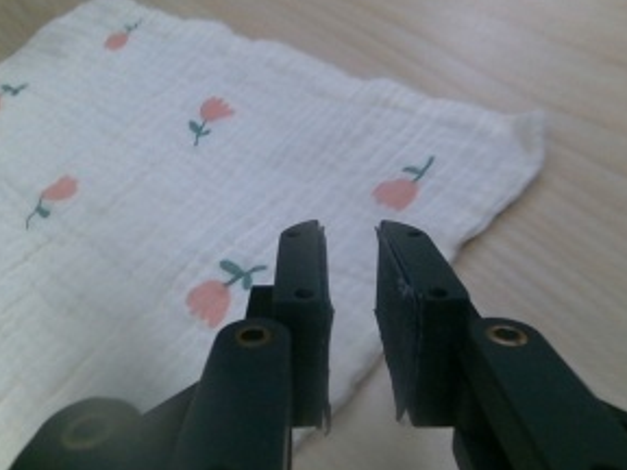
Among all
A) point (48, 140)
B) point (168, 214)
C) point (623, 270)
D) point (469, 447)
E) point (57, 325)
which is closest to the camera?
point (469, 447)

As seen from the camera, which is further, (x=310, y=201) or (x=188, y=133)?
(x=188, y=133)

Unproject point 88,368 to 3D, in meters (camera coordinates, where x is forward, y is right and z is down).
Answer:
(0.157, -0.075, 0.045)

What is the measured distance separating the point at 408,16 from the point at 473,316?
20.1 centimetres

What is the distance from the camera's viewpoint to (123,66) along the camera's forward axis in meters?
0.254

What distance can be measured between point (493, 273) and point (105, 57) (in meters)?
0.234

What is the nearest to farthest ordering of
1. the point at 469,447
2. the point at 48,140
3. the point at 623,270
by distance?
the point at 469,447 < the point at 623,270 < the point at 48,140

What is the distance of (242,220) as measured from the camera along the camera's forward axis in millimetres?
180

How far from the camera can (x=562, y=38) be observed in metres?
0.207

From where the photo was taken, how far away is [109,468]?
5.1cm

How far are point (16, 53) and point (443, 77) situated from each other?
0.827 feet

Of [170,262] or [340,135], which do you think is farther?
[340,135]

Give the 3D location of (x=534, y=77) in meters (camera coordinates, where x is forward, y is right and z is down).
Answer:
(0.196, 0.092, -0.066)

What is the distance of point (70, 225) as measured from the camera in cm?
19.5

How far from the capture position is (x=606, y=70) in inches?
7.54

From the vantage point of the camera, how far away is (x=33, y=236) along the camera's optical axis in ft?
0.639

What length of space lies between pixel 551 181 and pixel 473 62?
0.236ft

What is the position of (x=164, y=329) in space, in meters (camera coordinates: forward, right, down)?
(0.160, -0.051, 0.032)

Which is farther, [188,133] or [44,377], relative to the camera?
[188,133]

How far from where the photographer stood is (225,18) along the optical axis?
0.861 feet

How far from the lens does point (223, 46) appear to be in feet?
0.811

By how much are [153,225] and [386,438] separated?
0.117m

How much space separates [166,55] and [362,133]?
12.7 centimetres
